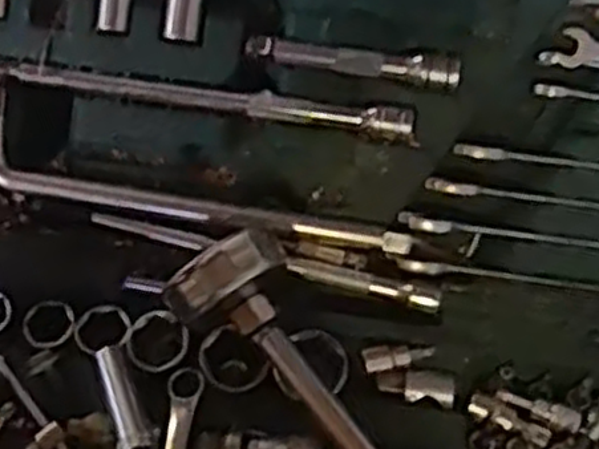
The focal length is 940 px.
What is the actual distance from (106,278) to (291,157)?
0.429ft

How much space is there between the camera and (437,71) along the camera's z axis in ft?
1.758

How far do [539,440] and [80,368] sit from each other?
0.848 feet

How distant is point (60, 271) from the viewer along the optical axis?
553 mm

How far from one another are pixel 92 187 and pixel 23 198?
0.050 meters

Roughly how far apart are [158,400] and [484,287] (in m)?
0.198

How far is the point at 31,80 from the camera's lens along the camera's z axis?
0.555 meters

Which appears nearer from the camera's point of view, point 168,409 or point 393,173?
point 168,409

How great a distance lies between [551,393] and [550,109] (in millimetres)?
167

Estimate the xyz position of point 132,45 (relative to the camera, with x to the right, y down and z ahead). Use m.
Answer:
(-0.098, -0.104, 0.549)

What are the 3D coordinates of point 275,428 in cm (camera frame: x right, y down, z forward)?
(-1.3, 11.0, 51.2)

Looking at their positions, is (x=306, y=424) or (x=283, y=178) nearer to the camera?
(x=306, y=424)

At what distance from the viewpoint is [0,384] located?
20.57 inches

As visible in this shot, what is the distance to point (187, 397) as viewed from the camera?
20.20 inches

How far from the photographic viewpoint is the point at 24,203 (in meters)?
0.567

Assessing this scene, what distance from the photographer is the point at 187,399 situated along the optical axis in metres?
0.513

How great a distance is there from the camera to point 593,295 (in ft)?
1.829

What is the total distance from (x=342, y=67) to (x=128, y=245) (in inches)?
6.51

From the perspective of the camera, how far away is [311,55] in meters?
0.543

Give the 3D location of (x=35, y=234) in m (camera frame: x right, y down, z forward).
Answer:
(-0.159, 0.006, 0.569)
